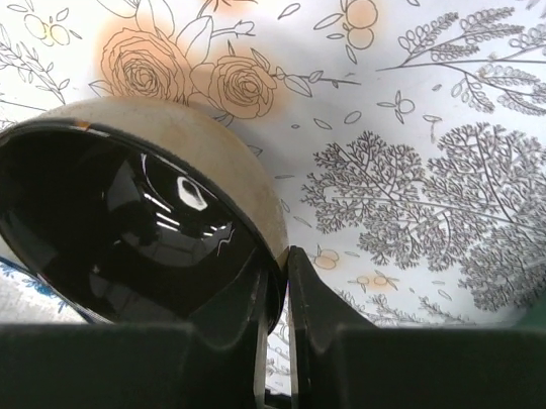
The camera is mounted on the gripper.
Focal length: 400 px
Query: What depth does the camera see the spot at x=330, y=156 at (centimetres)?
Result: about 16.6 cm
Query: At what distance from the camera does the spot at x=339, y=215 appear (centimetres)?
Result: about 18.4 cm
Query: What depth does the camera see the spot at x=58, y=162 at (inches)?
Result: about 5.8 in
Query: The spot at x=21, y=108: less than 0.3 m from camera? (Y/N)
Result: Y
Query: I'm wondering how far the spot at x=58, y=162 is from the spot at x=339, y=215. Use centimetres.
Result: about 11.8 cm
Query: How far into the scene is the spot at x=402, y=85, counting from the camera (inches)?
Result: about 5.5 in
